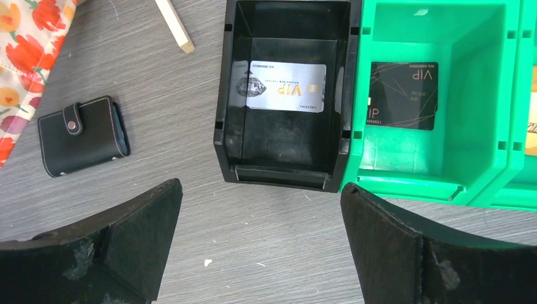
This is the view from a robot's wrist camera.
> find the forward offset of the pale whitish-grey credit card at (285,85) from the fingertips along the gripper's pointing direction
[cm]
Approx. 18.1 centimeters
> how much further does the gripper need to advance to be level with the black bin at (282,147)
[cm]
Approx. 12.7 centimeters
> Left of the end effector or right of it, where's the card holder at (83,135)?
Left
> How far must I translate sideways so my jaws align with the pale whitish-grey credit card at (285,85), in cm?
2.7 centimeters to the right
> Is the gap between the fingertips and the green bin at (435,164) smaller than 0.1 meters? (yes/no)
No
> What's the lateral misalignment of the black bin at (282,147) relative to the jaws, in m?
0.024 meters to the right
